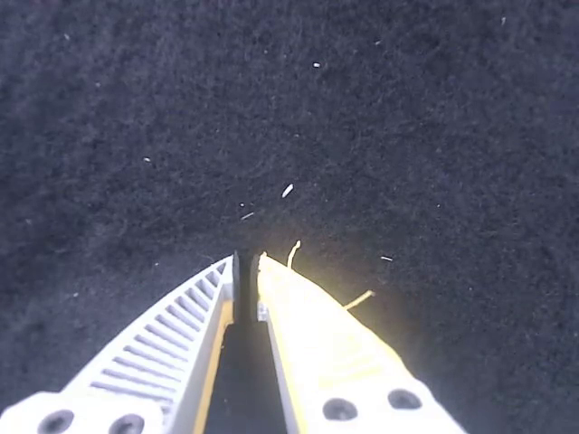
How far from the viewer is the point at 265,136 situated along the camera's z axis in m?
0.134

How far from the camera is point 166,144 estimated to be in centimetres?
13.1

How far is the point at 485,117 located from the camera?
13.0 cm

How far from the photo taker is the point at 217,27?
132mm

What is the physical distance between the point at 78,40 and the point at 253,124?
58 mm

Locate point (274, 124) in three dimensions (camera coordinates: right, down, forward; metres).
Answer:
(-0.001, -0.028, 0.134)

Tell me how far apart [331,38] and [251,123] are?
3.8 centimetres

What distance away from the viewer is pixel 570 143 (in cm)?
13.7

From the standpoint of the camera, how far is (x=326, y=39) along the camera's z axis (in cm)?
13.4

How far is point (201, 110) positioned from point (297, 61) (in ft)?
0.114

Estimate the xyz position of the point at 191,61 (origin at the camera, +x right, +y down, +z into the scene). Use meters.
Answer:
(-0.027, -0.047, 0.129)

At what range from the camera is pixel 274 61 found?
13.3 cm

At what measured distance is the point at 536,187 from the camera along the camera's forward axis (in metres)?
0.134

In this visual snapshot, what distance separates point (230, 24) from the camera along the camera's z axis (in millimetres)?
132

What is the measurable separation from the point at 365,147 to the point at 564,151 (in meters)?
0.069

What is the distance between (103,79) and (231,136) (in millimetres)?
42

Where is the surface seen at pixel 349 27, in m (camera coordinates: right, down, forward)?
(0.023, -0.060, 0.135)

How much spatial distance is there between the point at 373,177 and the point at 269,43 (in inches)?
2.13
